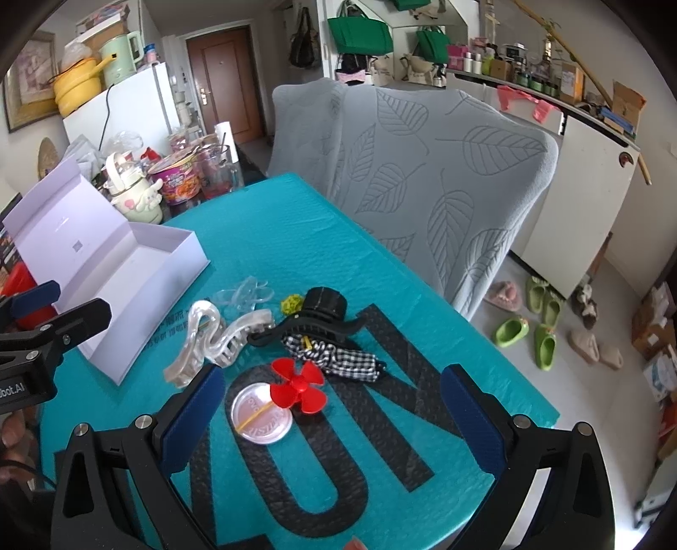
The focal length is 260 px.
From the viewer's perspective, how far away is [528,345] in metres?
0.957

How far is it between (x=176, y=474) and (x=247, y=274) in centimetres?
25.4

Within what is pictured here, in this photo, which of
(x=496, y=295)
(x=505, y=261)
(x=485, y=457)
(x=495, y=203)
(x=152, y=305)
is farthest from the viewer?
(x=505, y=261)

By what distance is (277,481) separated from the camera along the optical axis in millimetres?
165

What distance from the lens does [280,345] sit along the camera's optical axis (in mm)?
254

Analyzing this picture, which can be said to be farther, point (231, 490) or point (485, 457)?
point (231, 490)

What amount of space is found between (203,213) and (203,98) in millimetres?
3702

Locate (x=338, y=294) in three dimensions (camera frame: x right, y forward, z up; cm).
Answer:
(0.5, 24.7, -0.5)

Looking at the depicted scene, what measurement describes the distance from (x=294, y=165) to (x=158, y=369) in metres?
0.766

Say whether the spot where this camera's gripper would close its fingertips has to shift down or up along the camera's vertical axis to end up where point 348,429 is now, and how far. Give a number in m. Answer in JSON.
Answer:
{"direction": "down", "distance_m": 0.080}

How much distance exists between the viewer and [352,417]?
20.0cm

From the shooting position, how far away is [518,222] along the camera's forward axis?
0.293 metres

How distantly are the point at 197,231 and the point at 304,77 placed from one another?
2284mm

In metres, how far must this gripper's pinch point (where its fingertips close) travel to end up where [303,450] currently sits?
0.114

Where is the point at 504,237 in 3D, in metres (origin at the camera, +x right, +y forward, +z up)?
(0.249, 0.313, 0.073)

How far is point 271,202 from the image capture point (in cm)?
42.7

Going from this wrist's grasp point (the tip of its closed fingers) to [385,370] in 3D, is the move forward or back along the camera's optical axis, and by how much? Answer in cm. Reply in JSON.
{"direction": "forward", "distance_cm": 9.7}

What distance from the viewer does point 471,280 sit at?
375 mm

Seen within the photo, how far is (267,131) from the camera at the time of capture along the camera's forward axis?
3317mm

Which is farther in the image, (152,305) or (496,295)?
(496,295)

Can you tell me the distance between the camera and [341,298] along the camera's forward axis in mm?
248

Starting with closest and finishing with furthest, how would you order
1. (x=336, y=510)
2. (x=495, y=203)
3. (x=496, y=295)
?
1. (x=336, y=510)
2. (x=495, y=203)
3. (x=496, y=295)

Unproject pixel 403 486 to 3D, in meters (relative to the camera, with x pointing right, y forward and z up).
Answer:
(0.054, 0.153, -0.152)

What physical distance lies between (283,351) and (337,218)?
217mm

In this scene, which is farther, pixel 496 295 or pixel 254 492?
pixel 496 295

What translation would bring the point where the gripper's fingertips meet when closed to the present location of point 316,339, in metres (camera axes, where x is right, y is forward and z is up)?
(-0.015, 0.096, -0.008)

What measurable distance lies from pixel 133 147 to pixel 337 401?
3.040 ft
